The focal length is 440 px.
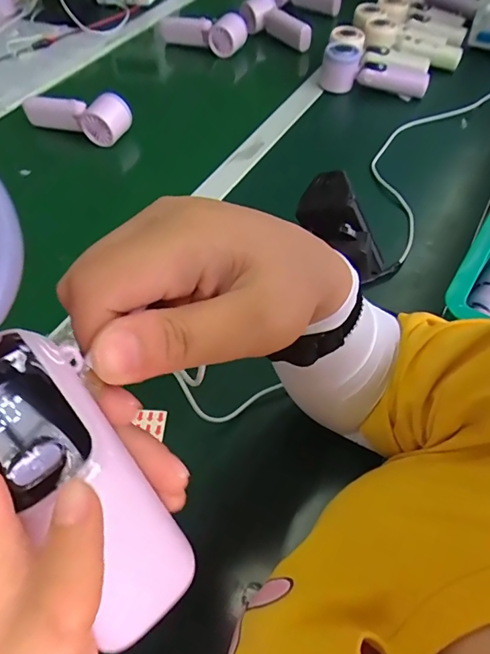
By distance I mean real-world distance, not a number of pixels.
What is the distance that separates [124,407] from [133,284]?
41 mm

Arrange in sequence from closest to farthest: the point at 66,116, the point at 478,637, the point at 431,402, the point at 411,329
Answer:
the point at 478,637
the point at 431,402
the point at 411,329
the point at 66,116

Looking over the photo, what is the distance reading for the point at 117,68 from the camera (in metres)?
1.127

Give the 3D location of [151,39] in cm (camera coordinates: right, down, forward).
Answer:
(-21.7, -66.5, 102.7)

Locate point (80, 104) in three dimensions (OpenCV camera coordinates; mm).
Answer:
(-243, -328, 654)

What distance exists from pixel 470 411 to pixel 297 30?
0.866 meters

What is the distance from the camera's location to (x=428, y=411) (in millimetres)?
266

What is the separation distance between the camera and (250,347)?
0.498ft

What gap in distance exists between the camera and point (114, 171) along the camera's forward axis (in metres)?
0.689

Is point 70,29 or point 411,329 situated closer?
point 411,329

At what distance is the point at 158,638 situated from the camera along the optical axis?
0.392m

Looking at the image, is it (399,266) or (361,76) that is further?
(361,76)

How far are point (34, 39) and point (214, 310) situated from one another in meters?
1.033

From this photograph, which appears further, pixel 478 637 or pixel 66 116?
pixel 66 116

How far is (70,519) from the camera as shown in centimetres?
10.1

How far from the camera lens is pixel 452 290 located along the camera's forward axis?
40.0cm

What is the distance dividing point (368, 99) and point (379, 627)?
0.761 metres

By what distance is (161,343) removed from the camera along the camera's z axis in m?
0.136

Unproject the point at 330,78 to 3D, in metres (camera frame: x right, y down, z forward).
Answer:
(0.141, -0.409, 0.731)

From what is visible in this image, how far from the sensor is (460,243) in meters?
0.508

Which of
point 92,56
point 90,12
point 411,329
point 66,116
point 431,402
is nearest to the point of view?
point 431,402

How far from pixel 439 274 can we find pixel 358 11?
2.174 ft
